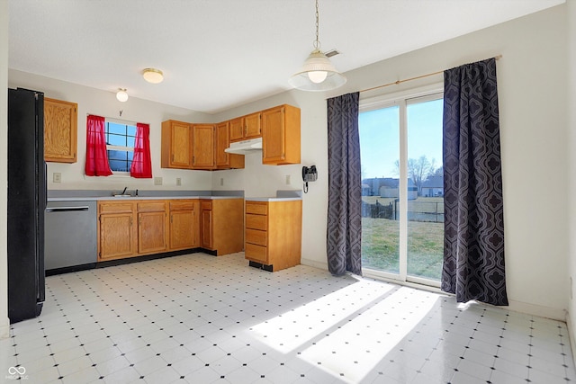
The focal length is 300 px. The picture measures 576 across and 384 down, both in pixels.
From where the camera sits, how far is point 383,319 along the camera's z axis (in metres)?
2.40

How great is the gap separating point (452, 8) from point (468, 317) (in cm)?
253

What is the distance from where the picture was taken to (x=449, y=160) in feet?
9.32

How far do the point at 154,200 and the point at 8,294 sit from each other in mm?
2288

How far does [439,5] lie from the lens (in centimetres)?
238

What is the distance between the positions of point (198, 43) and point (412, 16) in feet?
6.67

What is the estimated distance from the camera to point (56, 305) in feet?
8.72

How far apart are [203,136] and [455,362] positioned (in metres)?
4.76

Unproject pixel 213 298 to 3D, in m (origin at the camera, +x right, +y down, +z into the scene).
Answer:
(-0.72, 1.03, 2.87)

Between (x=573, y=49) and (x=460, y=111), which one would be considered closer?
(x=573, y=49)

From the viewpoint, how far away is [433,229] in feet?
10.1

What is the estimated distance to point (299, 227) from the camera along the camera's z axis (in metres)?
4.19

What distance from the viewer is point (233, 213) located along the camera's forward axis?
497 centimetres

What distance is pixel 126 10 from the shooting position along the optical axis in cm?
246

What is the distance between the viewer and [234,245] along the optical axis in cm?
495

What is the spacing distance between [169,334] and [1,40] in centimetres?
237

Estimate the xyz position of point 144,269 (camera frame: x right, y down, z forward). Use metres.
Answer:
(-1.91, 1.03, 3.94)

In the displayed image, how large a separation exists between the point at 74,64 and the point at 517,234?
4.99 m

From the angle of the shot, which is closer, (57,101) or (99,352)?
(99,352)

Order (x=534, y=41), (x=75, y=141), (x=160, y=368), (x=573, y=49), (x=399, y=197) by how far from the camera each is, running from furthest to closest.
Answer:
(x=75, y=141)
(x=399, y=197)
(x=534, y=41)
(x=573, y=49)
(x=160, y=368)

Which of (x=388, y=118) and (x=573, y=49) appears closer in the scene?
(x=573, y=49)

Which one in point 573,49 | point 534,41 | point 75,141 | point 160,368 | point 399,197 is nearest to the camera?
point 160,368

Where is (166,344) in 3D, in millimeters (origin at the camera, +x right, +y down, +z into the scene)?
(-813, 1028, 1985)
